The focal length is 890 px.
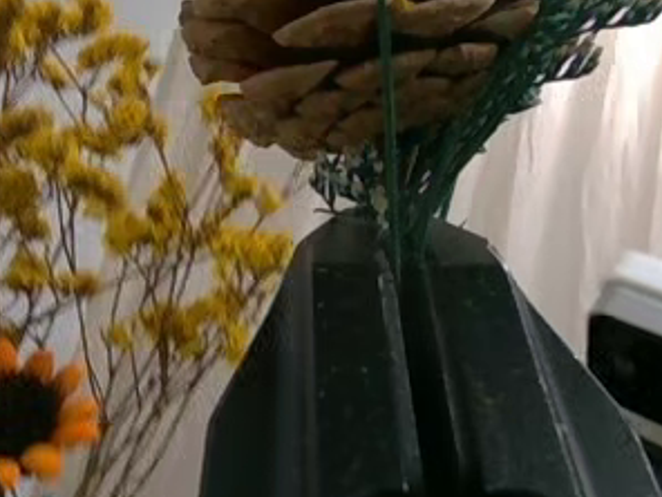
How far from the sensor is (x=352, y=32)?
0.088 metres

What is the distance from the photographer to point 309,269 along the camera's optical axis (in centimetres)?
8.0

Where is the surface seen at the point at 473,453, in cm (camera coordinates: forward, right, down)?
(6.4, 1.0, 1.4)

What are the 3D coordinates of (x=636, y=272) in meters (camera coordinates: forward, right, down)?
(0.258, 0.087, 0.007)

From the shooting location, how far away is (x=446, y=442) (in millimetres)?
66

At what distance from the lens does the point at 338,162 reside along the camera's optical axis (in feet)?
0.326

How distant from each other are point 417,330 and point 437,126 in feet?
0.086

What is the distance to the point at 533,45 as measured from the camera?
88mm

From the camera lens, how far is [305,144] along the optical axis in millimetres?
97

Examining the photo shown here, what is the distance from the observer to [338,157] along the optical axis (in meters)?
0.100

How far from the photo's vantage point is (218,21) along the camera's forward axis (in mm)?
94

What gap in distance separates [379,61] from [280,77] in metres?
0.010

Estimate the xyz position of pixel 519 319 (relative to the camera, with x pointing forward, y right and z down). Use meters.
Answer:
(0.074, 0.015, 0.006)

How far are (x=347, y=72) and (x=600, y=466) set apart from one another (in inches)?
1.78

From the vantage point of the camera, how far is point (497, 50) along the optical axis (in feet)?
0.296
